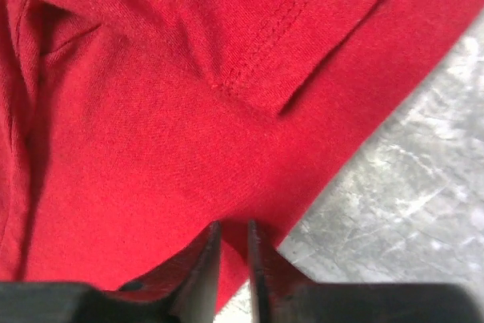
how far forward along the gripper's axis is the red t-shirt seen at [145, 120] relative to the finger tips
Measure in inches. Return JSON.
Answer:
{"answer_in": 1.4}
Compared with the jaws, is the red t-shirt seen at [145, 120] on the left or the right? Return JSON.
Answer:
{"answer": "left"}
